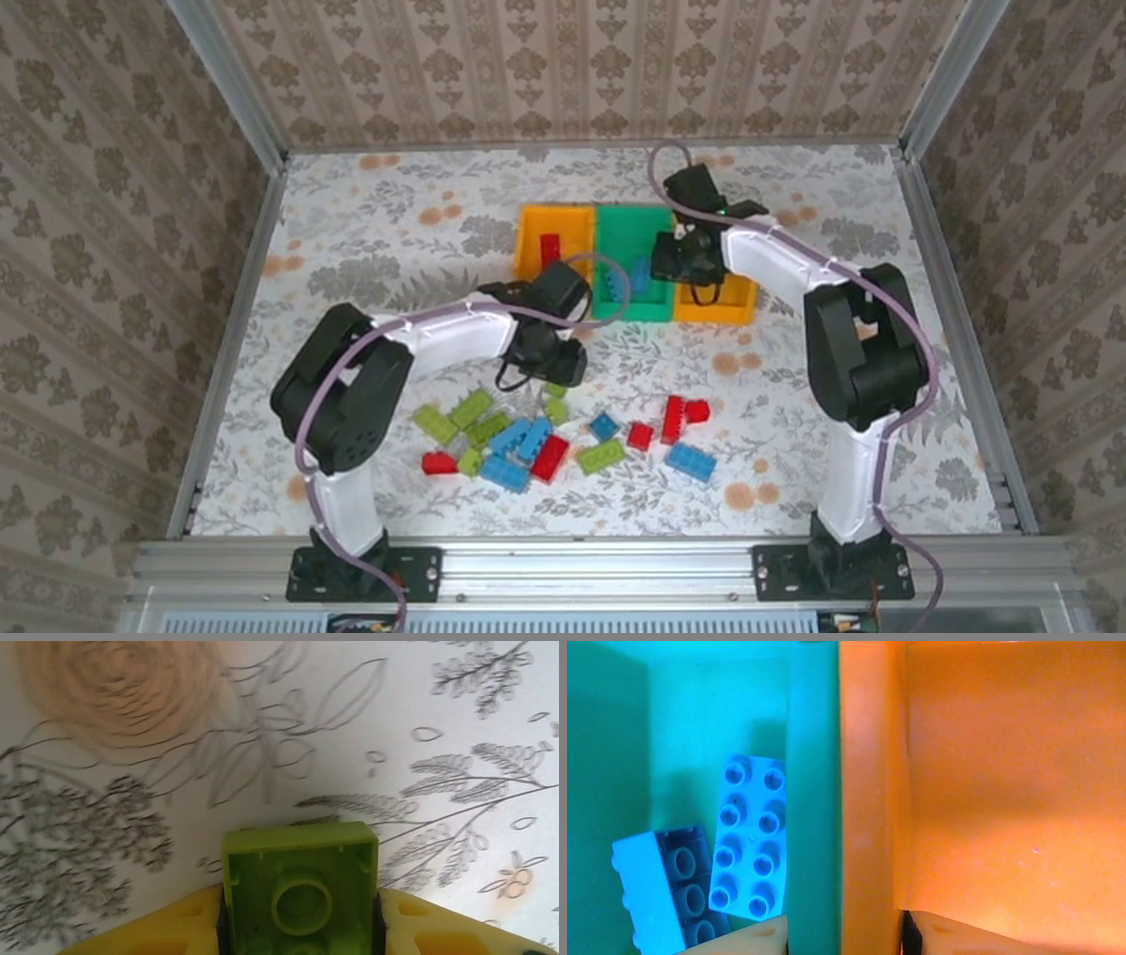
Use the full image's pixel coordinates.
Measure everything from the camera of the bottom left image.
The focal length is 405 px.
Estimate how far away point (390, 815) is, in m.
0.098
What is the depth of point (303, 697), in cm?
8.9
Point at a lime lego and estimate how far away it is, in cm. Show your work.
Position in the image: (300, 866)
Endpoints: (224, 916), (380, 916)
Apparent size = 380 - 224 = 156 px
Actual size ≈ 3.1 cm
Distance = focal length * actual size / apparent size = 405 * 3.1 / 156 = 8.0 cm
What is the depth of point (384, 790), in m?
0.096
